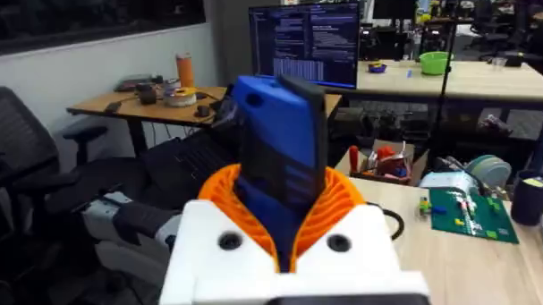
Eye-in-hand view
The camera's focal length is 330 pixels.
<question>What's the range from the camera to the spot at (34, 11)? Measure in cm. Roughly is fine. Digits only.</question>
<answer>194</answer>
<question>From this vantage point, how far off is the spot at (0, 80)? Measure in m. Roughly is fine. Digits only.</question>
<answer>1.79</answer>
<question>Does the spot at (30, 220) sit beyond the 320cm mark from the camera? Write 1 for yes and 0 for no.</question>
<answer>0</answer>
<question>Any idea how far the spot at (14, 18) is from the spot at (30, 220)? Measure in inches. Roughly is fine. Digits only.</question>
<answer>45</answer>
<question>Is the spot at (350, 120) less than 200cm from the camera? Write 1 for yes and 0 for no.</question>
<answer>0</answer>
